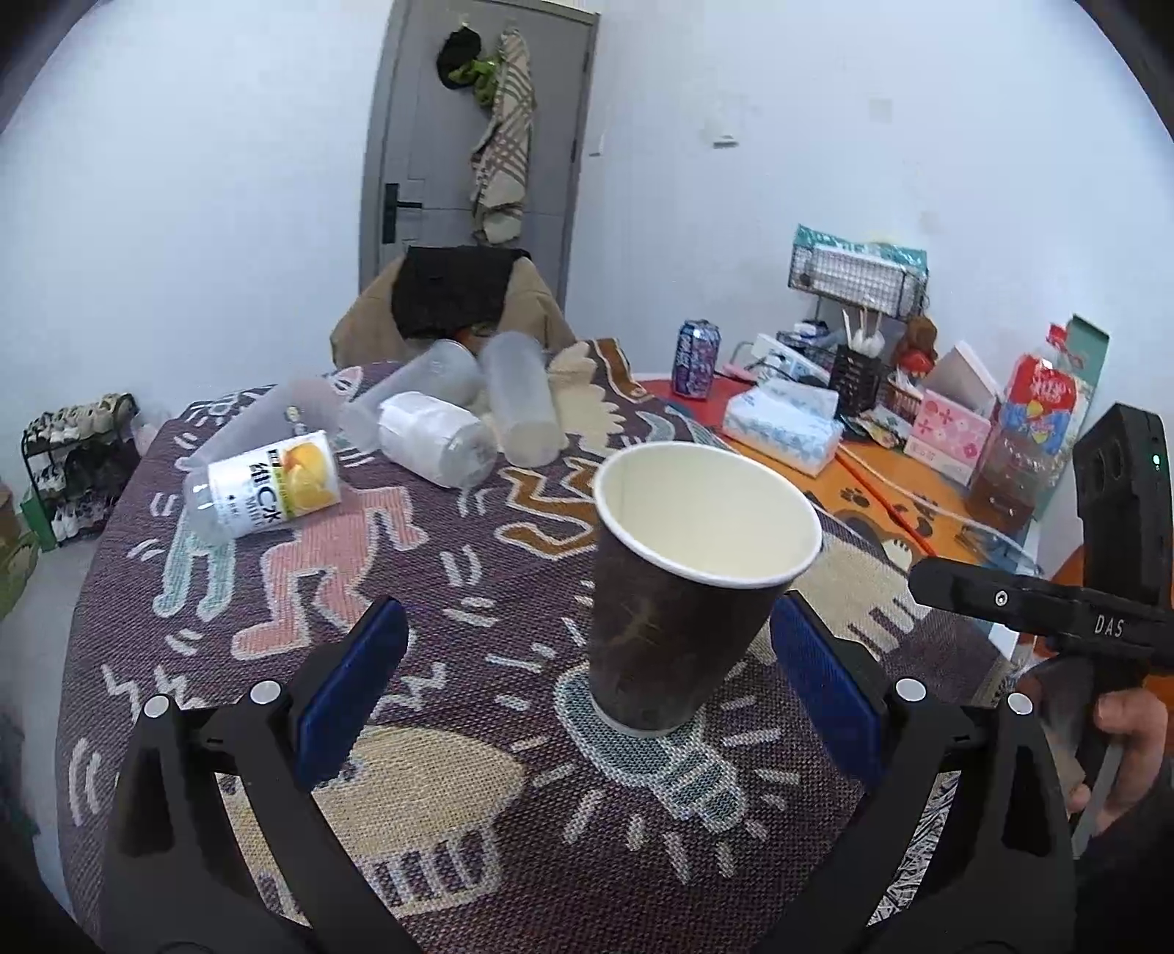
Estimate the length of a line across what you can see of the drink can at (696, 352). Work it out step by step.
Real span: about 11.9 cm
Edges: (688, 397), (702, 320)
Span in the image = sqrt((702 - 688)^2 + (397 - 320)^2) = 78 px
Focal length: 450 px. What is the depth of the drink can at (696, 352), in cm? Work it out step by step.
Depth = focal length * real span / span in the image = 450 * 11.9 / 78 = 68.7 cm
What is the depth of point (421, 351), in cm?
102.7
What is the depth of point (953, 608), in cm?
12.1
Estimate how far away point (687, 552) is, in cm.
20.5
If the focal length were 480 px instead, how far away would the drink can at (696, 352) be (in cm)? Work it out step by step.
Depth = focal length * real span / span in the image = 480 * 11.9 / 78 = 73.2 cm
